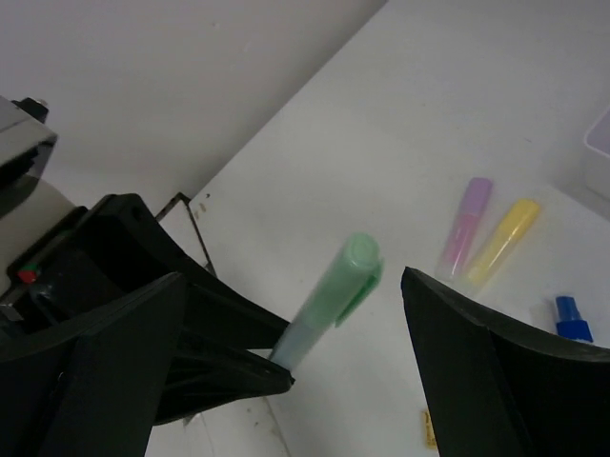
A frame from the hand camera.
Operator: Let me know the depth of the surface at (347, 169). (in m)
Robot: 0.541 m
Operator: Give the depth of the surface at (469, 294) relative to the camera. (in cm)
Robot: 37.5 cm
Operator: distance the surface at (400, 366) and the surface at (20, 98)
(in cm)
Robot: 64.4 cm
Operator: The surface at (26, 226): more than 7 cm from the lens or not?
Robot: yes
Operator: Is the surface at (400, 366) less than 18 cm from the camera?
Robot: no
